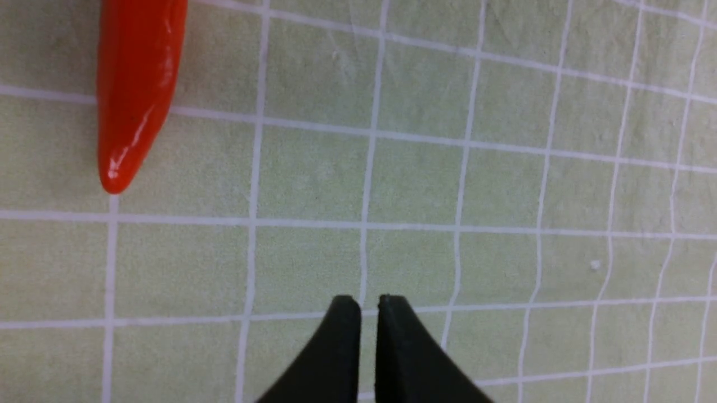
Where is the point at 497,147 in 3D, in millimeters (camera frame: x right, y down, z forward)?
(64, -28, 236)

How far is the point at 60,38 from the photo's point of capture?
6.36 inches

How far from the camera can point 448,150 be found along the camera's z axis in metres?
0.225

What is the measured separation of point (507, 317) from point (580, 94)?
0.116 m

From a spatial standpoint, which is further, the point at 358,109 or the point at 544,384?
the point at 544,384

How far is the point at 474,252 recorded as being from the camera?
238mm

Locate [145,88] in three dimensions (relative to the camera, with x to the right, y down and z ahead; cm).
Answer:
(-6.6, -3.7, 15.6)

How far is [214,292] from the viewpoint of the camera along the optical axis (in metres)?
0.193

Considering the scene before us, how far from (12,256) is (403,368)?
0.145 meters

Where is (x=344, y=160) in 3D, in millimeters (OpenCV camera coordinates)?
(-7, -19, 206)

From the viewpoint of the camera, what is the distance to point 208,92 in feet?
0.597

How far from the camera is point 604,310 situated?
0.914 ft

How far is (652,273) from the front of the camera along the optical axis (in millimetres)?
290

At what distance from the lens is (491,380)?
0.253 meters

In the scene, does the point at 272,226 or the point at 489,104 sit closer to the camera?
the point at 272,226

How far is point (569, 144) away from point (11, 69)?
0.765 feet

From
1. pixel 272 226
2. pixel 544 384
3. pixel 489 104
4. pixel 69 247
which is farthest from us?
pixel 544 384

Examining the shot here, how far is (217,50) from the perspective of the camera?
18.1 centimetres

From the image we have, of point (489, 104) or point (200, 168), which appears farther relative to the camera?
point (489, 104)

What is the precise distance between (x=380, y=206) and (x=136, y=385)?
0.380 feet

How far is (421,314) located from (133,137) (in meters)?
0.142

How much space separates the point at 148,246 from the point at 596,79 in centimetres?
22.0

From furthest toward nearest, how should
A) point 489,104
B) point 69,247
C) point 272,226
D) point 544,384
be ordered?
point 544,384, point 489,104, point 272,226, point 69,247
